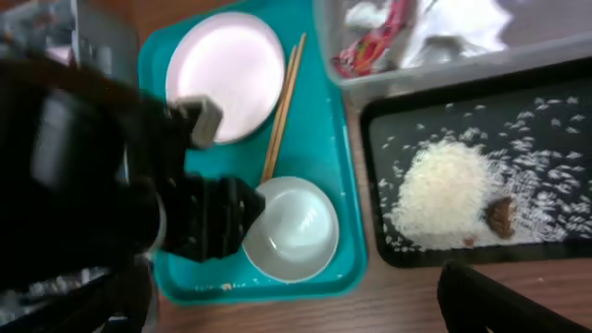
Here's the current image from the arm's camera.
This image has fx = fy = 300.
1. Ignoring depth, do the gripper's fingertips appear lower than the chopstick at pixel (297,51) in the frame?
Yes.
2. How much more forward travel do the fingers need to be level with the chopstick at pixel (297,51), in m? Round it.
About 0.37 meters.
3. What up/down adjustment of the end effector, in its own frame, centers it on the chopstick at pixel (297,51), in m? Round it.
0.04 meters up.
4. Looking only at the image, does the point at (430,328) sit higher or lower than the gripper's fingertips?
Lower.
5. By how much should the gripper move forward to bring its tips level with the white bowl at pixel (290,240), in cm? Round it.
About 24 centimeters.
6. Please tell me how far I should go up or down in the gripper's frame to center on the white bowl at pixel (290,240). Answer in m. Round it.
0.18 meters down.
